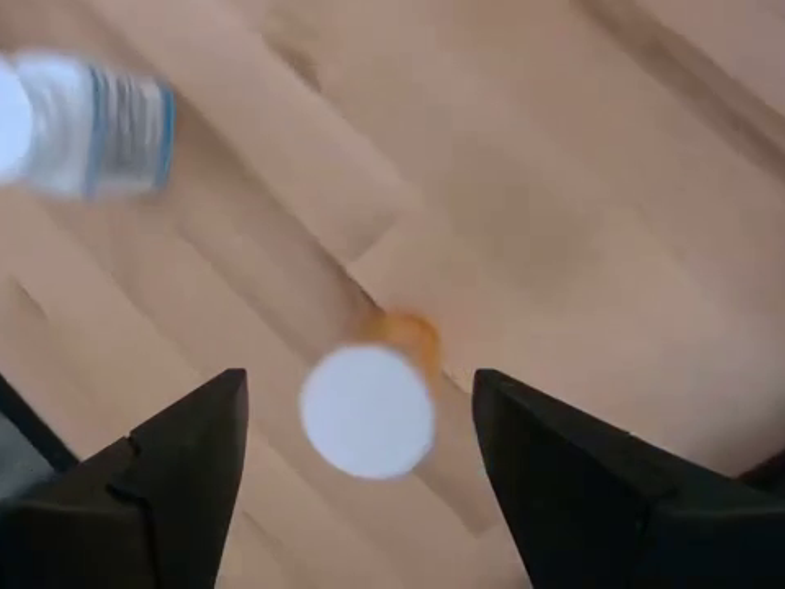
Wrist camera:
The separation between the fingertips and the upright orange bottle at pixel (370,403) measures 6.4 centimetres.
